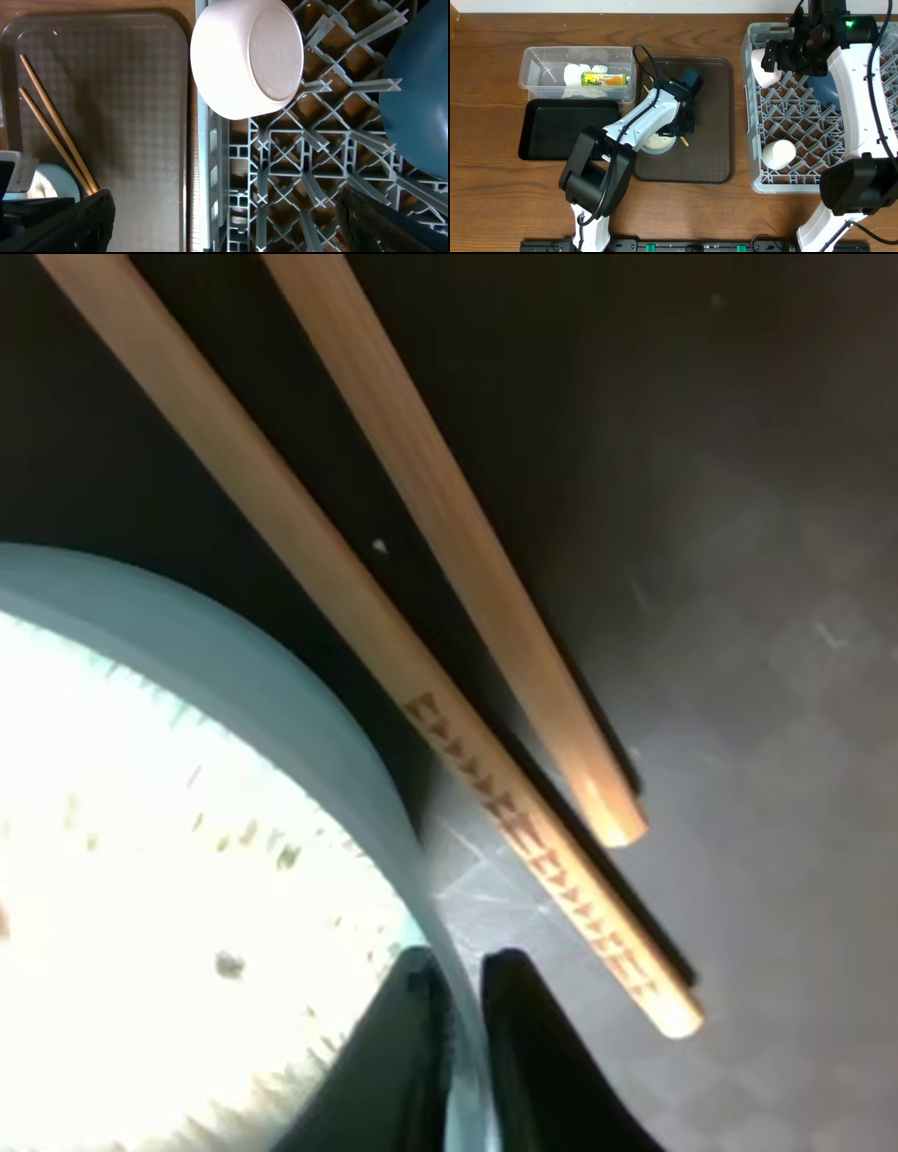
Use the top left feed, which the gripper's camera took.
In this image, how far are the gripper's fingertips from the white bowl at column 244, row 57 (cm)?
Roughly 11.6 cm.
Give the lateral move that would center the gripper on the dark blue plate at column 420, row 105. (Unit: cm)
Right by 16.2 cm.
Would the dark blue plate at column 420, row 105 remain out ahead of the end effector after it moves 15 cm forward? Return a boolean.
False
